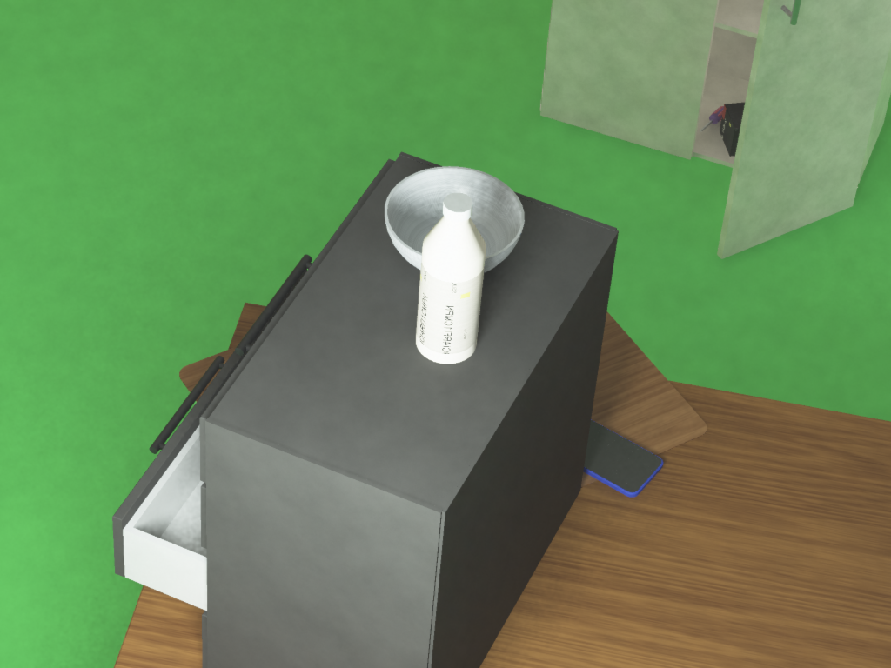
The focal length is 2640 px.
Camera distance of the bottle @ column 451, row 284? (Unit: cm) 272
If I'm looking through this camera, how far away is pixel column 808, row 399? (Unit: cm) 430
In this image, which is closer: the bowl @ column 425, row 210 or pixel column 24, row 252? bowl @ column 425, row 210
What is the distance between the camera and pixel column 524, row 531? (Unit: cm) 305
Find the real distance, not the image one, between the bowl @ column 425, row 210 and pixel column 511, row 511. (Unit: cm) 35
Calculate the distance from pixel column 833, row 509 to the bottle @ column 451, row 284. (Unit: cm) 79
